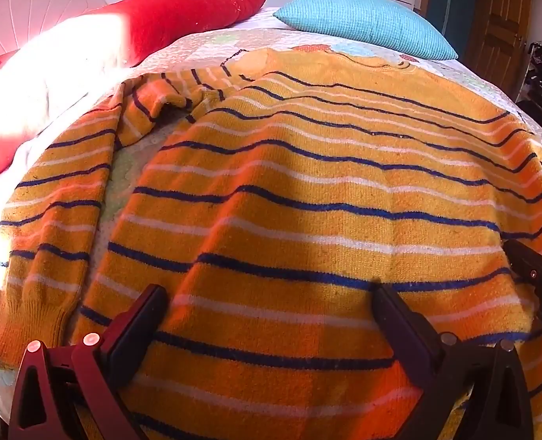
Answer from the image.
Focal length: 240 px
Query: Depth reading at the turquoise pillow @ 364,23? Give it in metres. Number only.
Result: 0.356
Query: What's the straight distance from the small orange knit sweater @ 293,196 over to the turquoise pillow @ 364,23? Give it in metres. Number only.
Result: 0.503
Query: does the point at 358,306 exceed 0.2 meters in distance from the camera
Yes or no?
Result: no
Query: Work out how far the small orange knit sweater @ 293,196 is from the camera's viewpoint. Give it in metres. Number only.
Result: 0.118
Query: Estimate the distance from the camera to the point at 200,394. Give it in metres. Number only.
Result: 0.068
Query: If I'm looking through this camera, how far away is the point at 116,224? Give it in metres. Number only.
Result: 0.113
